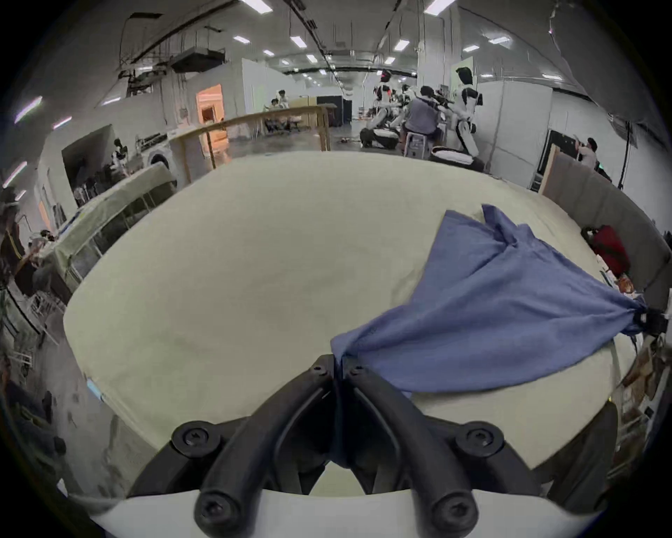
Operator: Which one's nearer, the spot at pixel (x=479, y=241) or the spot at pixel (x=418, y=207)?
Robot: The spot at pixel (x=479, y=241).
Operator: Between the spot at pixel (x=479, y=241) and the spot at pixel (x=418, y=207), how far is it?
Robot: 16.5 cm.
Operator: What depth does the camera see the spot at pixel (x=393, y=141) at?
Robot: 296.3 cm.
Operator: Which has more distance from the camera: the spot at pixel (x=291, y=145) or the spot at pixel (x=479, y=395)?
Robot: The spot at pixel (x=291, y=145).
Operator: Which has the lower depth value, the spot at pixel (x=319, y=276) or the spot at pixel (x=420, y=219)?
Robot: The spot at pixel (x=319, y=276).
